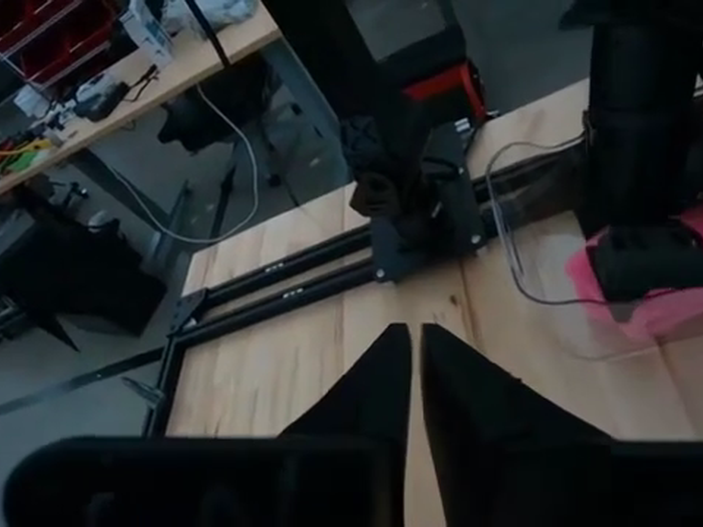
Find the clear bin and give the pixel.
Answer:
[538,264]

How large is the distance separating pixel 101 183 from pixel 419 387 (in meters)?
2.37

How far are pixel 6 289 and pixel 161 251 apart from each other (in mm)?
790

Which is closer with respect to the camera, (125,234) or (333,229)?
(333,229)

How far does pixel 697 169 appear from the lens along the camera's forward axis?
0.944ft

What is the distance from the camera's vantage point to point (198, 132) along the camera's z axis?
2.23 metres

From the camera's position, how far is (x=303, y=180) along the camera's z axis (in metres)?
2.29

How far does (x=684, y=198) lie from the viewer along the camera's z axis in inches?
11.46

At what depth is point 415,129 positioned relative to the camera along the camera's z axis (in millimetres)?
410

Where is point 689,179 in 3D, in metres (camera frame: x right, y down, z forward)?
(0.217, -0.054, 0.290)

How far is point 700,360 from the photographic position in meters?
0.33

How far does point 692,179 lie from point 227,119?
2118mm

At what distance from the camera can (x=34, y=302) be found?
76.97 inches

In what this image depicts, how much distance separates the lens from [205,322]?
2.069 ft

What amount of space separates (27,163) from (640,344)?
7.467ft

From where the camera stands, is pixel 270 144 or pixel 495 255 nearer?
pixel 495 255

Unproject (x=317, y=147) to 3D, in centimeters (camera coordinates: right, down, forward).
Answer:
(-16.8, -58.5, 240.4)

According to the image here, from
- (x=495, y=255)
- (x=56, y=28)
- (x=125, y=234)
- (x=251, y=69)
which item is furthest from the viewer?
(x=56, y=28)

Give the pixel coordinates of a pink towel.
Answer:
(670, 299)
